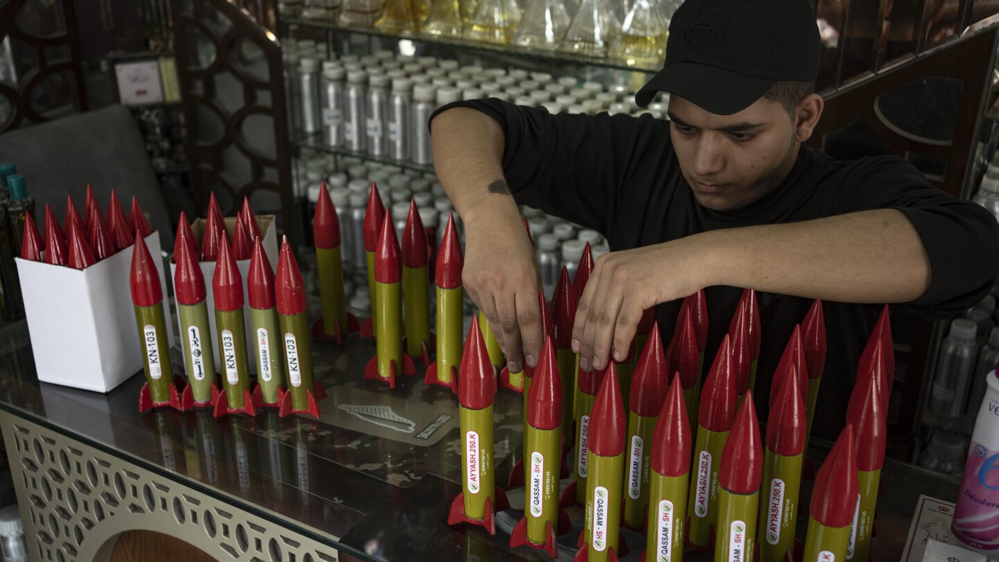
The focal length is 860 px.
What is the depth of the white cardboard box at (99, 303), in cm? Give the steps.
Edge pixels: (157, 233), (40, 380)
Physical size ≈ 29.0 cm
Size in the image = √((157 - 40)² + (380 - 233)²) = 188 px
Depth = focal length × physical size / size in the image = 860 × 29.0 / 188 = 132.7 cm
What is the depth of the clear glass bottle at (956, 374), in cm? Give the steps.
Edge pixels: (965, 318), (944, 418)
Physical size ≈ 23.1 cm
Size in the image = √((965 - 944)² + (418 - 318)²) = 102 px
Depth = focal length × physical size / size in the image = 860 × 23.1 / 102 = 194.8 cm
